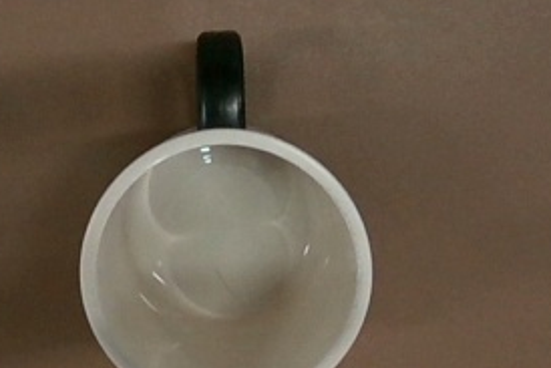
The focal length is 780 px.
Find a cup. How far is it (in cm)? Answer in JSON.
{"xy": [224, 260], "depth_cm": 34.0}
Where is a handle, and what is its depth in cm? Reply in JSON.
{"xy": [220, 53], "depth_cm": 26.8}
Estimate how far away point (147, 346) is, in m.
0.280
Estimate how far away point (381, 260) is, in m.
0.339
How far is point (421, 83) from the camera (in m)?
0.327
